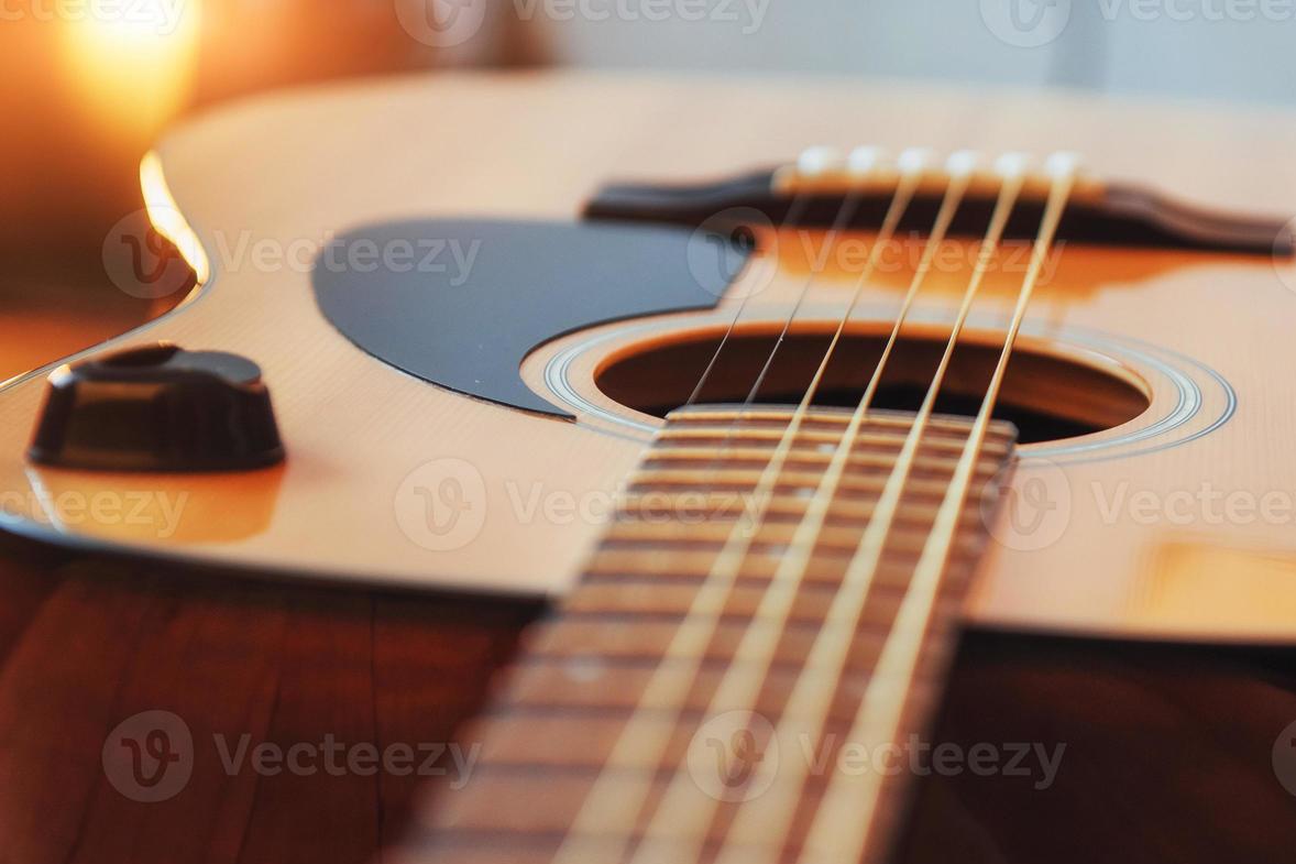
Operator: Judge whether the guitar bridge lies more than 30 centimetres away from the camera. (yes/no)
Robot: Yes
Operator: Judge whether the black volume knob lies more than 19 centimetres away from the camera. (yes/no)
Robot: Yes
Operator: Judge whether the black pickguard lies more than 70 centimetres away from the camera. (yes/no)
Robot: No
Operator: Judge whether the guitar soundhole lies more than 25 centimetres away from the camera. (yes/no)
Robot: Yes
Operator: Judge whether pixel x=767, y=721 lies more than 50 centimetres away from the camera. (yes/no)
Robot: No
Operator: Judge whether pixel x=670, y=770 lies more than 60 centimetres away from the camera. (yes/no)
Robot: No
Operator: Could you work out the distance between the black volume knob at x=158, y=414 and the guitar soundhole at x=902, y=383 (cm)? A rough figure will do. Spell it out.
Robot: Fifteen centimetres
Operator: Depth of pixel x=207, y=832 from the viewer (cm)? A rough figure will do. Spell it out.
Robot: Thirty-two centimetres
